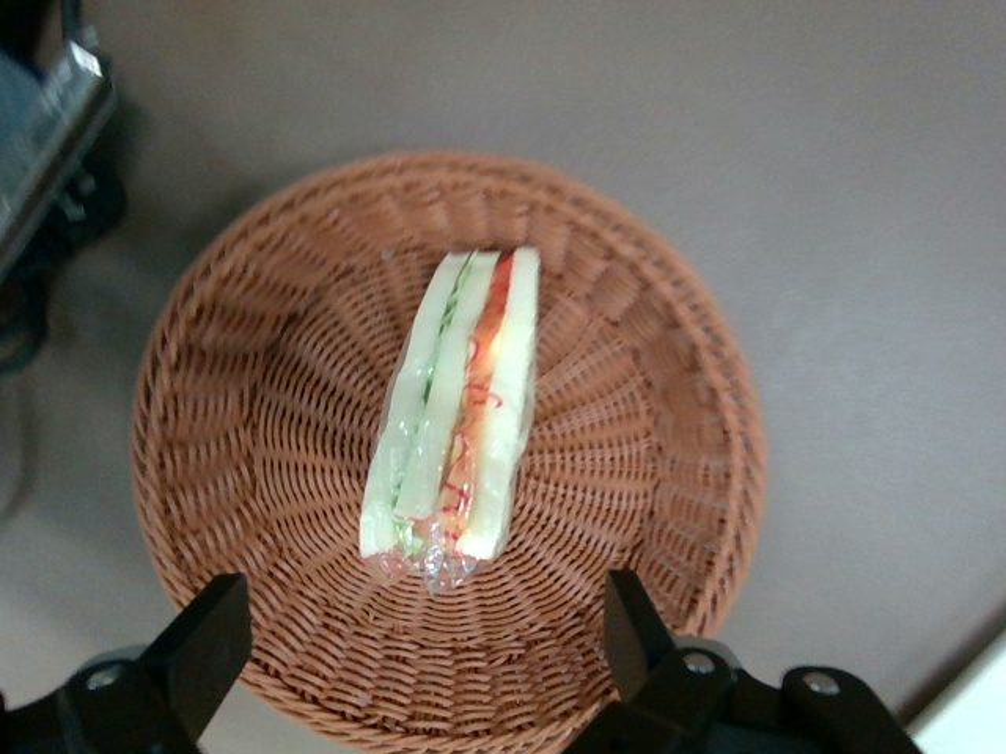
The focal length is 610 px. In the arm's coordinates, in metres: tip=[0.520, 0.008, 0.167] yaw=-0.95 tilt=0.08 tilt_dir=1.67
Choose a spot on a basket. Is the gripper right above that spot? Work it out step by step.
Basket: pixel (660, 379)
Going straight down, the gripper lands at: (485, 504)
Gap right in the picture ≈ 0.078 m
Gap up in the picture ≈ 0.037 m
Picture right, in the arm's axes = (cos(yaw), sin(yaw)) = (cos(-0.95), sin(-0.95)) = (0.582, -0.813)
Picture up, in the arm's axes = (-sin(yaw), cos(yaw)) = (0.813, 0.582)
Move = gap right × picture right + gap up × picture up = 0.078 × (0.582, -0.813) + 0.037 × (0.813, 0.582) = (0.075, -0.042) m
Target = tip + move = (0.520, 0.008) + (0.075, -0.042) = (0.595, -0.034) m
Length of the move = √(0.075² + (-0.042)²) = 0.086 m
Lined up (within 0.02 m)? 0.086 ≥ 0.02, so no
